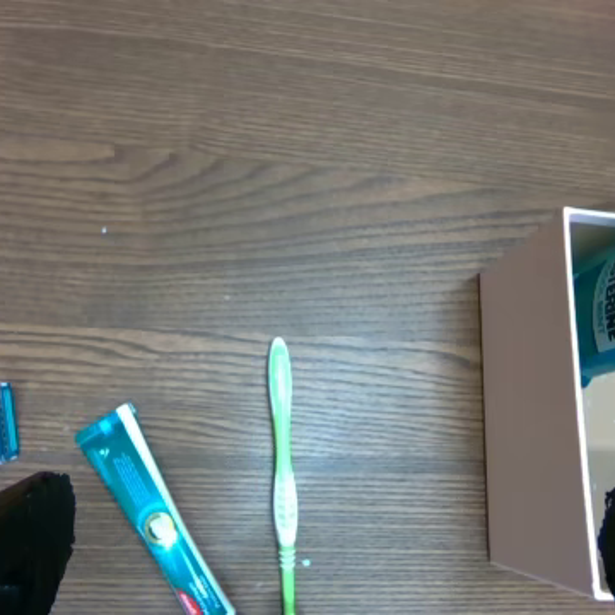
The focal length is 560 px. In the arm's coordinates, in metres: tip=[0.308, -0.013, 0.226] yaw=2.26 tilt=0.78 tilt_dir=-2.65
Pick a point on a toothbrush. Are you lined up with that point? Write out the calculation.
Toothbrush: pixel (286, 501)
Going straight down, the gripper lands at: (251, 489)
Gap right in the picture ≈ 0.019 m
Gap up in the picture ≈ -0.007 m
Picture right, in the arm's axes = (cos(yaw), sin(yaw)) = (cos(2.26), sin(2.26)) = (-0.636, 0.772)
Picture up, in the arm's axes = (-sin(yaw), cos(yaw)) = (-0.772, -0.636)
Move = gap right × picture right + gap up × picture up = 0.019 × (-0.636, 0.772) + (-0.007) × (-0.772, -0.636) = (-0.007, 0.019) m
Target = tip + move = (0.308, -0.013) + (-0.007, 0.019) = (0.301, 0.006) m
Length of the move = √((-0.007)² + 0.019²) = 0.02025 m
Lined up (within 0.02 m)? 0.02025 ≥ 0.02, so no
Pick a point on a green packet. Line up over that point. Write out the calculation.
Green packet: pixel (111, 441)
Going straight down, the gripper lands at: (251, 489)
Gap right in the picture ≈ -0.078 m
Gap up in the picture ≈ 0.024 m
Picture right, in the arm's axes = (cos(yaw), sin(yaw)) = (cos(2.26), sin(2.26)) = (-0.636, 0.772)
Picture up, in the arm's axes = (-sin(yaw), cos(yaw)) = (-0.772, -0.636)
Move = gap right × picture right + gap up × picture up = -0.078 × (-0.636, 0.772) + 0.024 × (-0.772, -0.636) = (0.031, -0.075) m
Target = tip + move = (0.308, -0.013) + (0.031, -0.075) = (0.339, -0.088) m
Length of the move = √(0.031² + (-0.075)²) = 0.081 m
Lined up before the move (within 0.02 m)? 0.081 ≥ 0.02, so no
